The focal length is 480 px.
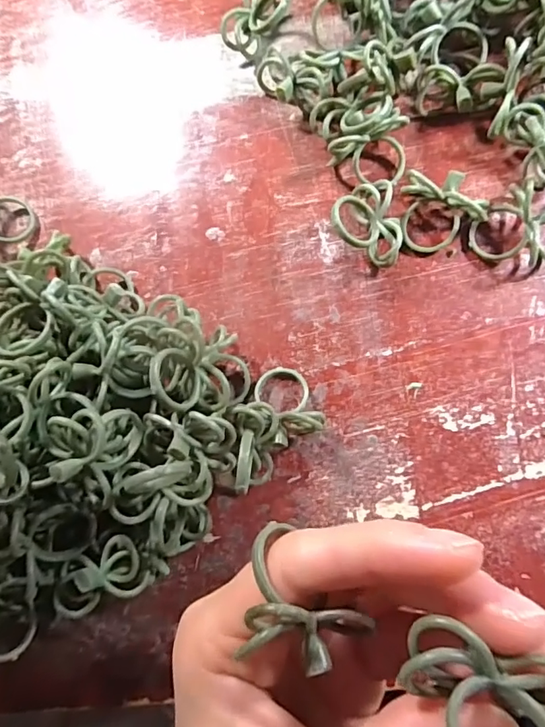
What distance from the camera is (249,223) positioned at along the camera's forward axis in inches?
8.41

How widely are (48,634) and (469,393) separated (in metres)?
0.197

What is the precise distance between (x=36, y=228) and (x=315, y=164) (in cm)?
13.1

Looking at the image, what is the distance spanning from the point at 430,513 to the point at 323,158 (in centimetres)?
15.7

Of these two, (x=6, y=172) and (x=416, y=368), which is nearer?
(x=416, y=368)

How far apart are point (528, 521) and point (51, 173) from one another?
0.257 metres

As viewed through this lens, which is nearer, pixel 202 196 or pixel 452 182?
pixel 452 182

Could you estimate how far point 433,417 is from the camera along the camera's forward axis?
0.196m

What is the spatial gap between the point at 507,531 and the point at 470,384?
0.192 ft

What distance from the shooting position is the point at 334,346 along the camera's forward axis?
20.4 centimetres

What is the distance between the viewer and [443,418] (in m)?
0.196

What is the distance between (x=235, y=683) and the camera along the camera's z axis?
0.404 feet

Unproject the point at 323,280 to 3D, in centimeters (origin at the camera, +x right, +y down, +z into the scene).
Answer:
(2.2, -3.6, 20.8)

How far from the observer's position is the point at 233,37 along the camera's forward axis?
212 mm

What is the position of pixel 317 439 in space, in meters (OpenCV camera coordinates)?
(0.019, 0.031, 0.200)

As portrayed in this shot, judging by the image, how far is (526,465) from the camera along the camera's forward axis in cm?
19.1

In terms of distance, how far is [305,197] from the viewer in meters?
0.212

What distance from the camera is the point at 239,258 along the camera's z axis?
0.212 metres

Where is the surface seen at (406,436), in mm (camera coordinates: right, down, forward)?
(55, 30, 197)

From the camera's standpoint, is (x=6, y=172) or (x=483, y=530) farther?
(x=6, y=172)

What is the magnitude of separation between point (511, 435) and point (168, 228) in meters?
0.170
